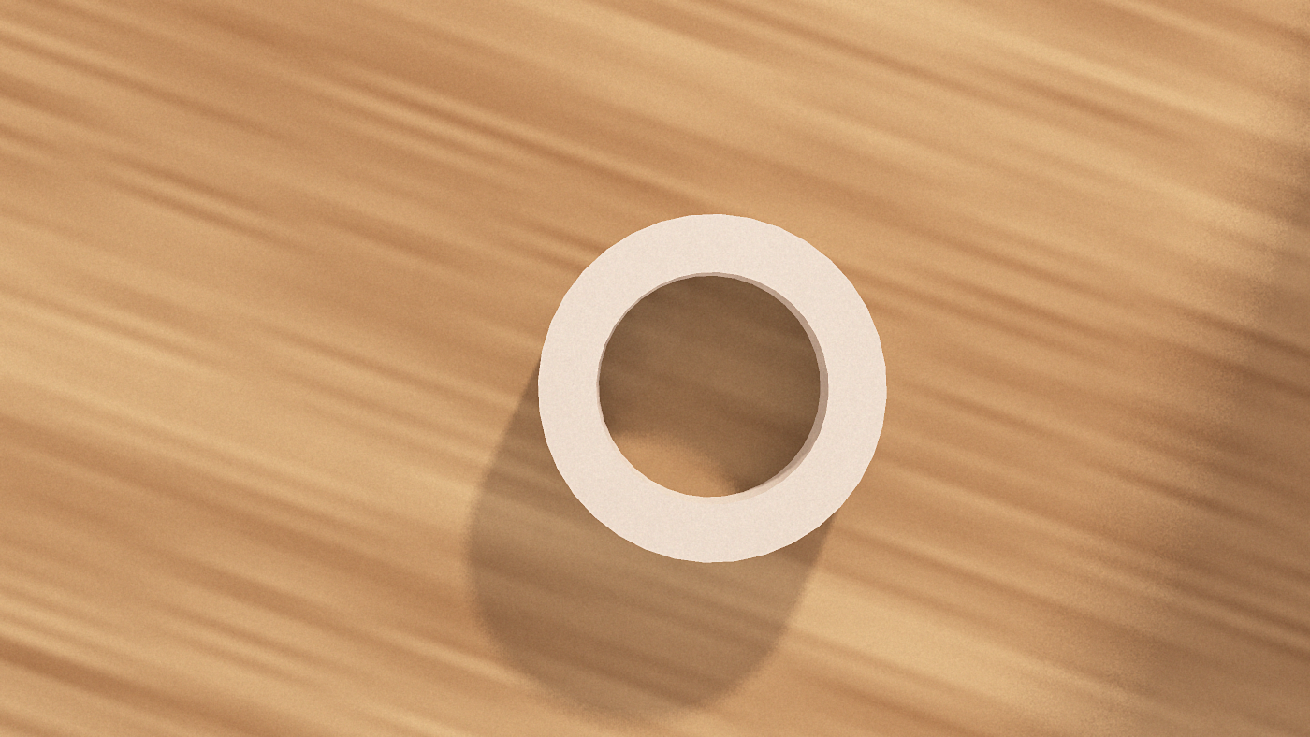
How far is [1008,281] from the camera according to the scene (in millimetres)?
396

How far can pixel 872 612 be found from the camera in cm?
39.6

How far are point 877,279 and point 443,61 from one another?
0.070 metres

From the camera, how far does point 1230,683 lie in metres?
0.396

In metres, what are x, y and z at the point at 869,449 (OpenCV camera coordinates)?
(0.030, 0.011, 0.377)

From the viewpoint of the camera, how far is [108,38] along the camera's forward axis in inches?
15.57

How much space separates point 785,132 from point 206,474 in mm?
97

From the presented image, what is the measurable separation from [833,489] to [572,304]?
44mm

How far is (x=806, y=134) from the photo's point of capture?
1.298ft

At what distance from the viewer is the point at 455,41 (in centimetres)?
39.5

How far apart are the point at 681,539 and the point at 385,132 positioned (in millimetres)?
74

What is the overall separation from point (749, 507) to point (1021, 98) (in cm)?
7.3

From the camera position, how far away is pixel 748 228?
14.83 inches

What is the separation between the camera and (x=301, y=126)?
1.298ft

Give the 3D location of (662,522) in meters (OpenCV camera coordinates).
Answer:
(0.001, 0.021, 0.377)

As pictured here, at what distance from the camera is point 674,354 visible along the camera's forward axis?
0.396m

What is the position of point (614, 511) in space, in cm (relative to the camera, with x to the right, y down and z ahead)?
(-0.6, 2.0, 37.7)

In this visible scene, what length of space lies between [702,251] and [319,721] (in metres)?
0.089
